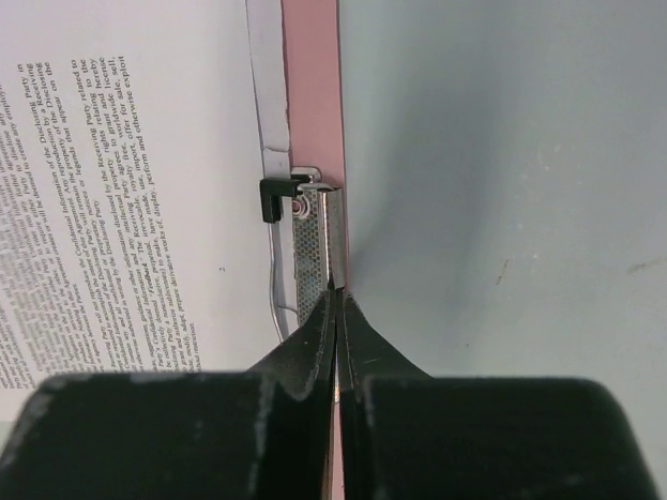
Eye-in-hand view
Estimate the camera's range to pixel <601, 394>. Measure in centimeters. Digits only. 3.6
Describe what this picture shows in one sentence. A black gripper reaches toward a shiny clip mechanism on the edge of a pink folder holding printed paper, on a plain grey surface.
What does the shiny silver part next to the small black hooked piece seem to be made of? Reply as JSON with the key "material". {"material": "metal"}
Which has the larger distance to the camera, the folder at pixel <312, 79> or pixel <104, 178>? pixel <104, 178>
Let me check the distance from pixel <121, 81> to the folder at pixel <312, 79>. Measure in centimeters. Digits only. 7.8
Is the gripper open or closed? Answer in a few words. Closed, or very nearly so
